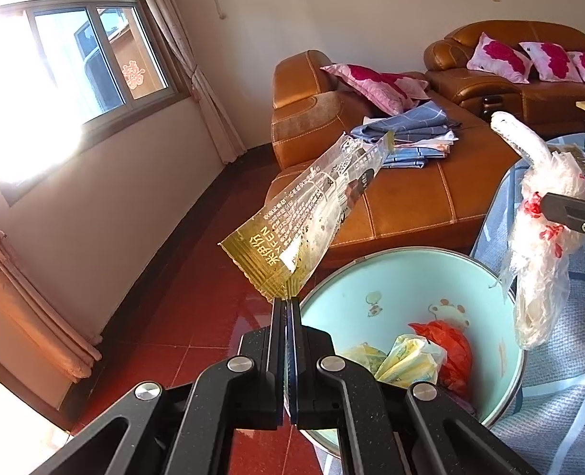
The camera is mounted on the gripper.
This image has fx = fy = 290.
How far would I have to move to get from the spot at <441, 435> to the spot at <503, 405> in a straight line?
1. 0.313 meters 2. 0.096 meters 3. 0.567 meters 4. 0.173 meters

4. 0.173 meters

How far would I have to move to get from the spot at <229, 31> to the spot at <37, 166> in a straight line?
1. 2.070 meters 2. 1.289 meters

1. 2.070 meters

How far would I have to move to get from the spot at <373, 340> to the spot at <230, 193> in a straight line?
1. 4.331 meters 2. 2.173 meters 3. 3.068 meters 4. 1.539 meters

2. 2.173 meters

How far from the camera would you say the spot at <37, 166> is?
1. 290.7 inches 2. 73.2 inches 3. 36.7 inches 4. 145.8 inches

3. 36.7 inches

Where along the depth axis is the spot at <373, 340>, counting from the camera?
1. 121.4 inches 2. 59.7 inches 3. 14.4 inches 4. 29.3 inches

3. 14.4 inches

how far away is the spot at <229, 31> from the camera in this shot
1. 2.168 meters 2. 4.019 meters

1. 2.168 meters

